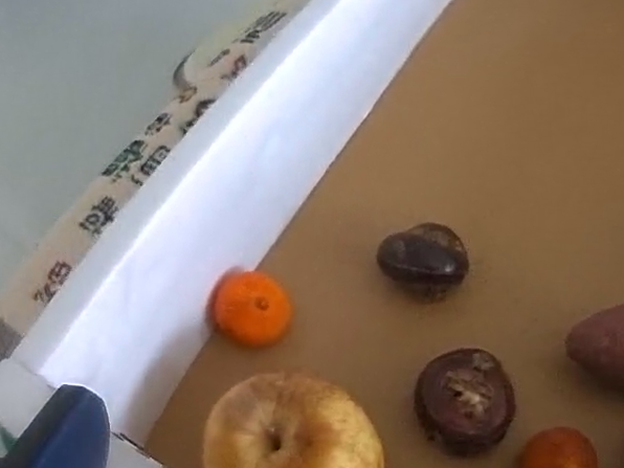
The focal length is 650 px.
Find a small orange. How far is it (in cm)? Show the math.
Position in the image: (248, 308)
Opposite edges: (210, 309), (291, 309)
Span in pixels = 291 - 210 = 81 px
True span ≈ 3.6 cm
Distance = focal length × true span / span in pixels = 650 × 3.6 / 81 = 28.9 cm
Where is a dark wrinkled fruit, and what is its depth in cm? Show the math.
Position in the image: (463, 393)
Opposite edges: (422, 423), (510, 379)
Span in pixels = √((510 - 422)² + (423 - 379)²) = 98 px
True span ≈ 4.1 cm
Distance = focal length × true span / span in pixels = 650 × 4.1 / 98 = 27.2 cm
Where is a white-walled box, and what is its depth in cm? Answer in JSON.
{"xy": [126, 327], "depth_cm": 22.7}
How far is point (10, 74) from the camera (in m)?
1.353
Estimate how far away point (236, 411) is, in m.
0.224
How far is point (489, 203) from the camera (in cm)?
33.8
